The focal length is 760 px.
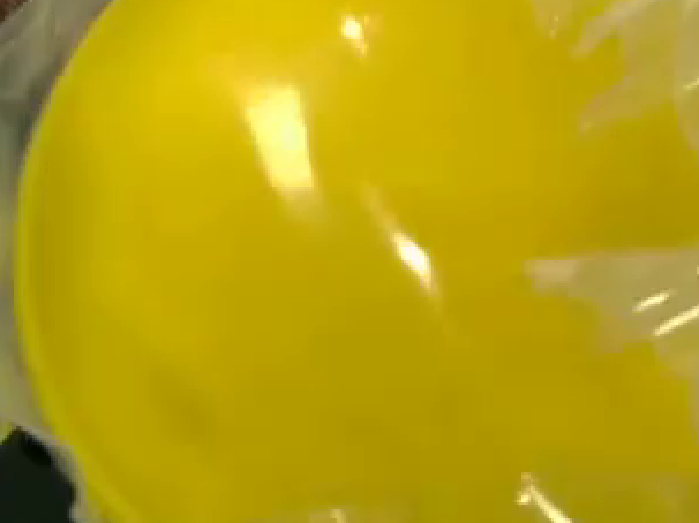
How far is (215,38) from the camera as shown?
6.4cm

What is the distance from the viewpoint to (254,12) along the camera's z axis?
2.55 inches

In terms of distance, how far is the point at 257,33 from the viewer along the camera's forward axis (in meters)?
0.07

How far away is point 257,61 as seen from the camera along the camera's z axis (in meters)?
0.06
